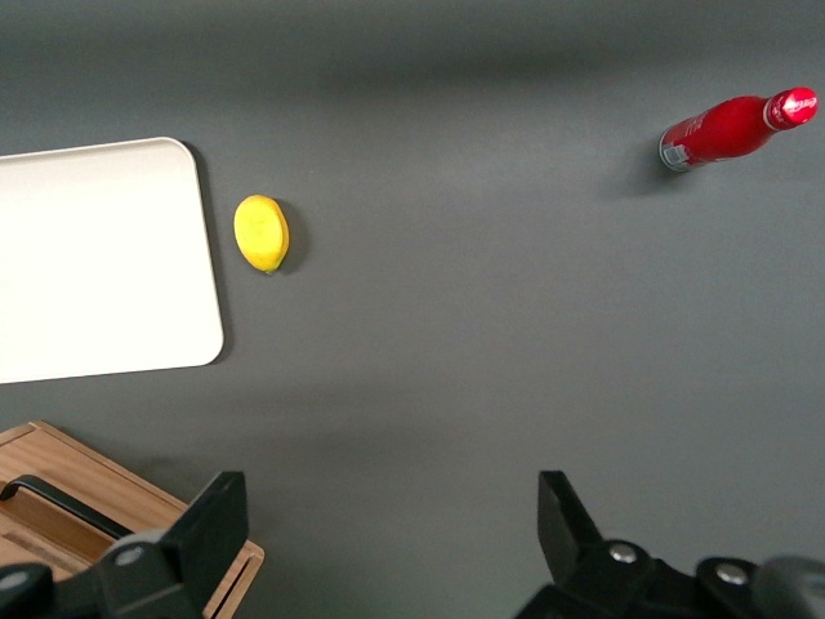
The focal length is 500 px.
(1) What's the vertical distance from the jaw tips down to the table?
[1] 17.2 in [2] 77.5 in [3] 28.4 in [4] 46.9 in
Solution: 1
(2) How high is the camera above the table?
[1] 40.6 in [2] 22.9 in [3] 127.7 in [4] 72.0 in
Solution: 2
